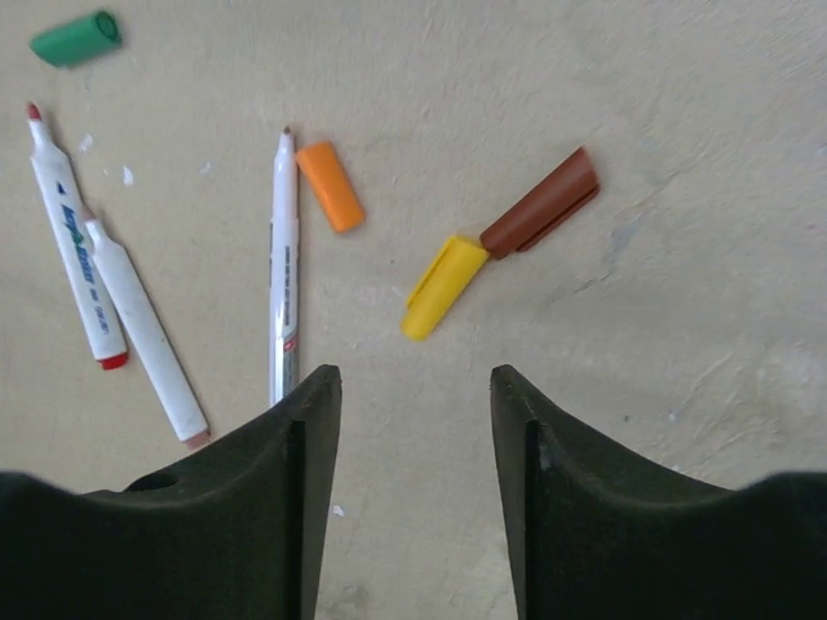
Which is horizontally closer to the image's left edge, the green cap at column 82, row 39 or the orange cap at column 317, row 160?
The green cap
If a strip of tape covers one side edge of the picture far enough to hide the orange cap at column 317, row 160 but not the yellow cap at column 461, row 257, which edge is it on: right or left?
Left
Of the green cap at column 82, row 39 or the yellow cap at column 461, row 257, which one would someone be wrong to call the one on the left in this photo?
The yellow cap
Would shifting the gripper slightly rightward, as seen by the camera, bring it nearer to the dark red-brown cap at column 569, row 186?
Yes
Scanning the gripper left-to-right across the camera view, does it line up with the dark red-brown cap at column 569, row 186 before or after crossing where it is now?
After
